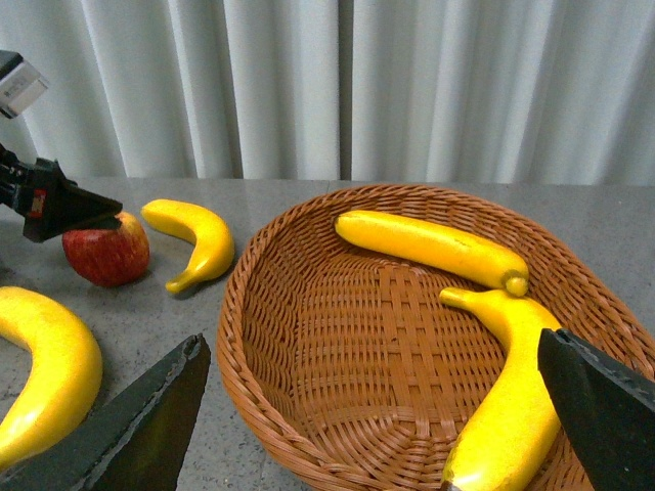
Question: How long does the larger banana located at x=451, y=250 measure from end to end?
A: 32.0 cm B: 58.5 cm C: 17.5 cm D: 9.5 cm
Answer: C: 17.5 cm

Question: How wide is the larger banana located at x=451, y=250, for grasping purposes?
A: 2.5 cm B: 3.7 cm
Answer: B: 3.7 cm

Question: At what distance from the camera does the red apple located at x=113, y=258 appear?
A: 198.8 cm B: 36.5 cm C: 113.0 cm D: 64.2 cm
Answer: B: 36.5 cm

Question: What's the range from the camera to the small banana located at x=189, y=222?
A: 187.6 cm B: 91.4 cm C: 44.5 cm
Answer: C: 44.5 cm

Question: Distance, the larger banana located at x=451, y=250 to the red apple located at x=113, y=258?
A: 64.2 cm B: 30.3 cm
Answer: B: 30.3 cm

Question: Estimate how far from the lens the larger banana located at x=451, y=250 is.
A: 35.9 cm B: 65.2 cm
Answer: A: 35.9 cm

